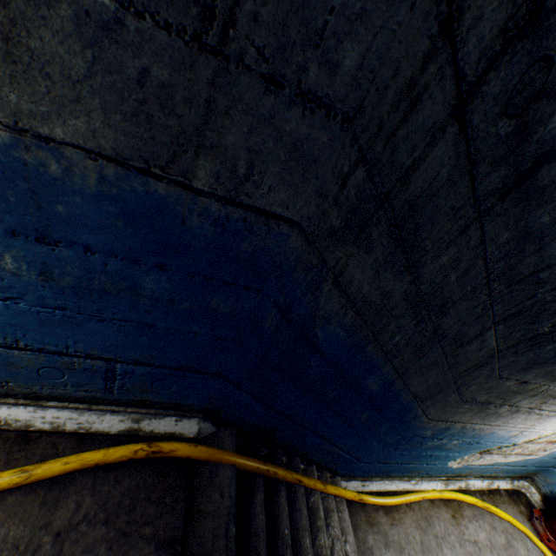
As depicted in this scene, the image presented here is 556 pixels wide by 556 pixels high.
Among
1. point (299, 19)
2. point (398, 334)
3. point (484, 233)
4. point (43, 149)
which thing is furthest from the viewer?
point (398, 334)

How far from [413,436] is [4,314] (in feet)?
9.54

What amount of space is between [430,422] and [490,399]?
0.48 meters

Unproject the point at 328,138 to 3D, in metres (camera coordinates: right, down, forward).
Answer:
(0.14, -0.39, 0.78)

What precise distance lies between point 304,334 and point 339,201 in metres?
0.69

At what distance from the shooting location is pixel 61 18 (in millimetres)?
578

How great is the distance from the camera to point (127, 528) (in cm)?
138

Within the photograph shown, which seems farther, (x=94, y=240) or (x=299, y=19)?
(x=94, y=240)

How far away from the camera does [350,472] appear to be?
116 inches

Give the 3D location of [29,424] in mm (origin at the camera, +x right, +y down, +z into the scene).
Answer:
(-1320, 779, 1479)

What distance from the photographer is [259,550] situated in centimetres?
163

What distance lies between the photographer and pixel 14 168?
751mm

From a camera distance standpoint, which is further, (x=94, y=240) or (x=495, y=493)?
(x=495, y=493)

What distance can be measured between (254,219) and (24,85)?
2.07 feet

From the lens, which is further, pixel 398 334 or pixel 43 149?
pixel 398 334

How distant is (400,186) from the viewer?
0.90 meters

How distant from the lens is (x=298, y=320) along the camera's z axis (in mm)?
1273

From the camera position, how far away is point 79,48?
0.61m

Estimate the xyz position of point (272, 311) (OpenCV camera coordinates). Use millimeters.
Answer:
(-25, 147, 1218)

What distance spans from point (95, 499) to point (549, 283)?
7.73ft

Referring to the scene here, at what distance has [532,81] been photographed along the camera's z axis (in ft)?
2.28

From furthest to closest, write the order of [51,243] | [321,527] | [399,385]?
[321,527] > [399,385] > [51,243]

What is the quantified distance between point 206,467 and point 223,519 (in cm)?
27
